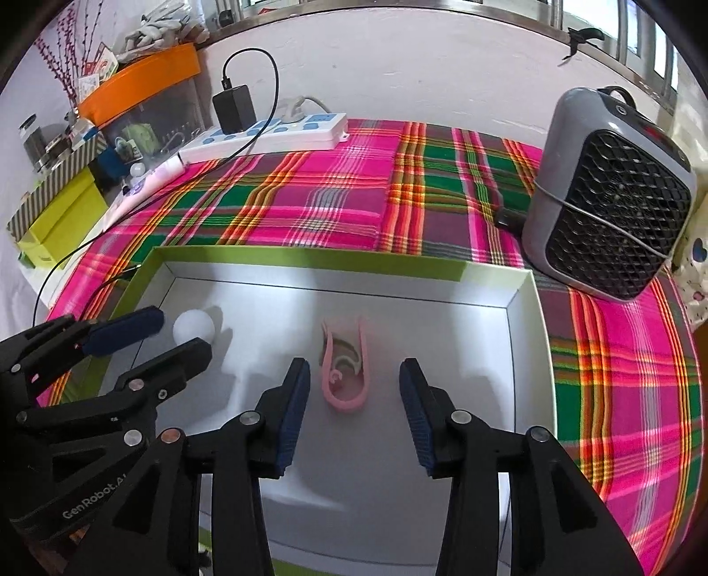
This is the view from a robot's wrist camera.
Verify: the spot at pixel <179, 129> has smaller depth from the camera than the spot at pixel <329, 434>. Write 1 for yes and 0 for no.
0
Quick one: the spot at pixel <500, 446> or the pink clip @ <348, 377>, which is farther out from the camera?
pink clip @ <348, 377>
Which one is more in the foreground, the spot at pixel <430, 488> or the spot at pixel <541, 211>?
spot at pixel <430, 488>
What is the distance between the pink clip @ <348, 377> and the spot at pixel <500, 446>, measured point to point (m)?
0.070
